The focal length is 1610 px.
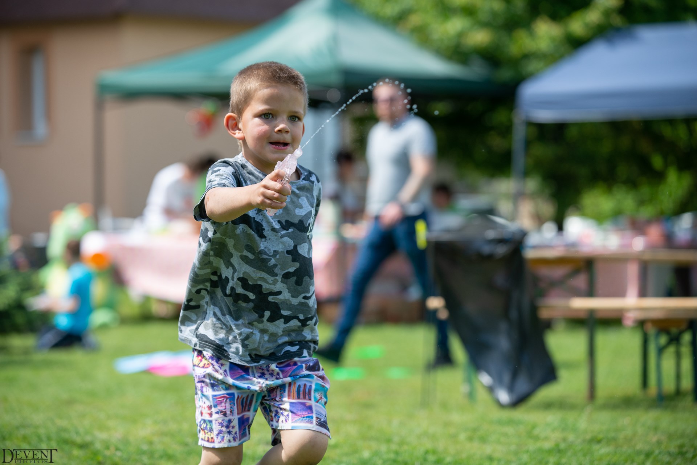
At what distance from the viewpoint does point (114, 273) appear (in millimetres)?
19617

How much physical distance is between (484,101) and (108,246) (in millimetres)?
7626

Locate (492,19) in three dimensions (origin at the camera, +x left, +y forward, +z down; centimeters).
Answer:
(-203, 2275, -300)

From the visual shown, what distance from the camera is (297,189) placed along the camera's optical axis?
216 inches

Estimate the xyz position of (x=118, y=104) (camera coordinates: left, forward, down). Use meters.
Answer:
(4.48, 31.36, -2.49)

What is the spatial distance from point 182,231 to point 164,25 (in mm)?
14469

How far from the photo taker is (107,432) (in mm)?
8555

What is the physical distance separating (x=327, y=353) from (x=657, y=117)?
10464mm

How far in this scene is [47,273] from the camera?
19.6 metres

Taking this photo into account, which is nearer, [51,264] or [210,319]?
[210,319]

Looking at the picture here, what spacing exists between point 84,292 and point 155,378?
3.54 meters

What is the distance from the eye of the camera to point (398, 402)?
10562 millimetres

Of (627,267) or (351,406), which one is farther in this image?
(627,267)

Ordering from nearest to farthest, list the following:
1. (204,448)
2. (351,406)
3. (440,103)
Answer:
(204,448) → (351,406) → (440,103)

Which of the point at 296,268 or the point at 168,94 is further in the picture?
the point at 168,94

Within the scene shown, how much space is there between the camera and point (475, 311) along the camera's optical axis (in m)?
9.90

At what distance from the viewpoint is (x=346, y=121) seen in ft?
89.0

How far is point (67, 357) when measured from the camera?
1422 centimetres

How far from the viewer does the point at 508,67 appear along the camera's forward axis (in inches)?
899

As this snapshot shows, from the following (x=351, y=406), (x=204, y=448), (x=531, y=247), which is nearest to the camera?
(x=204, y=448)

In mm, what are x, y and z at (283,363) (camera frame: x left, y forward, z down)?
(217, 5400, 440)

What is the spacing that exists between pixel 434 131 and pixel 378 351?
1134 centimetres

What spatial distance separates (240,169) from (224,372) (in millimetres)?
683
